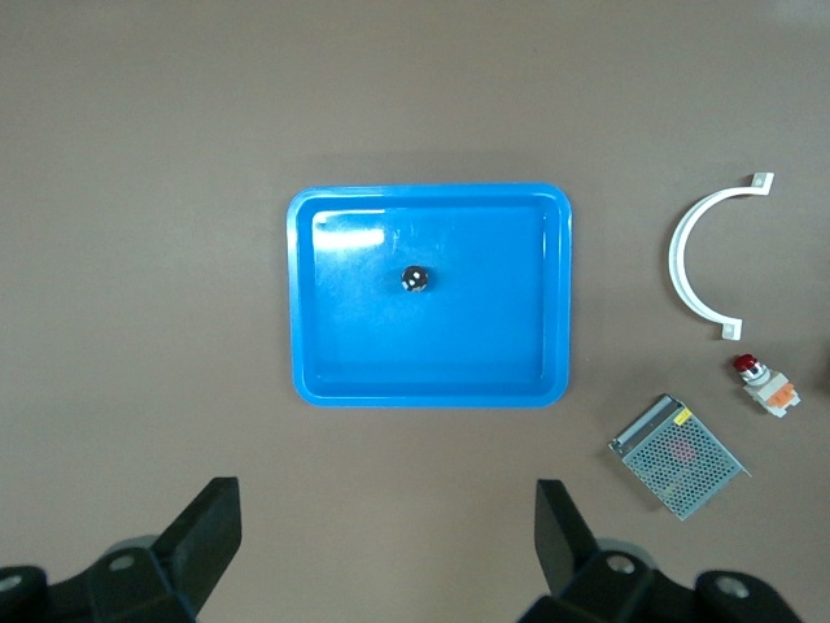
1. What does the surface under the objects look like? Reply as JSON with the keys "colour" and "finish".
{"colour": "greyish brown", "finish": "plain and smooth"}
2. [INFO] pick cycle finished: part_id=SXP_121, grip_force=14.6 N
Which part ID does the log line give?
SXP_121
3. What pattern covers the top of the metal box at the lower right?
It is covered with a grid of small round holes.
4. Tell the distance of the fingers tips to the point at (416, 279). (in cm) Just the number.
42.7
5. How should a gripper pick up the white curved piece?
Grip gently across its narrow band.
